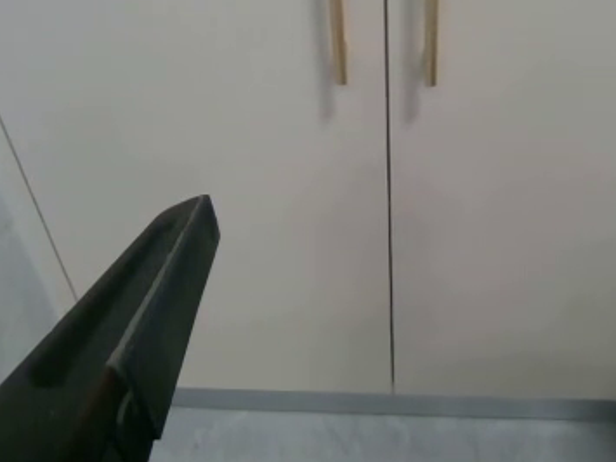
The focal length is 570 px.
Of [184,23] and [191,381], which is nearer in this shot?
[184,23]

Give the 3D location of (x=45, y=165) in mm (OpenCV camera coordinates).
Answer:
(-283, -71, 668)

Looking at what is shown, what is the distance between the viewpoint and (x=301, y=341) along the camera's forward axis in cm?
76.5

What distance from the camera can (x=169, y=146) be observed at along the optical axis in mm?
627

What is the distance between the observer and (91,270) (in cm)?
74.5

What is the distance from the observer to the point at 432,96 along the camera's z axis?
1.784ft

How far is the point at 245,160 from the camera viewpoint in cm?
62.1

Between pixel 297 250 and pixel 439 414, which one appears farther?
pixel 439 414

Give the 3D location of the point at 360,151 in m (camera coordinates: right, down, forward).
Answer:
(0.056, -0.082, 0.592)

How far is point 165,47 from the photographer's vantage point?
566mm

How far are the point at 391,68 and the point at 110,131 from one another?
0.991ft

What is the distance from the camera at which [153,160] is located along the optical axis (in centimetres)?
64.0

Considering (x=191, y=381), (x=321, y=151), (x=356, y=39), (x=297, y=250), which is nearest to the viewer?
(x=356, y=39)

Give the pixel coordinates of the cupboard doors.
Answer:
(389, 124)

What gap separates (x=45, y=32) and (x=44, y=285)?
33.1cm

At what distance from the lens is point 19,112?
63.5cm

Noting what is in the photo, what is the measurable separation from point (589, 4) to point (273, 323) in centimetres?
51.7

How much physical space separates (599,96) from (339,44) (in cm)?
25.3
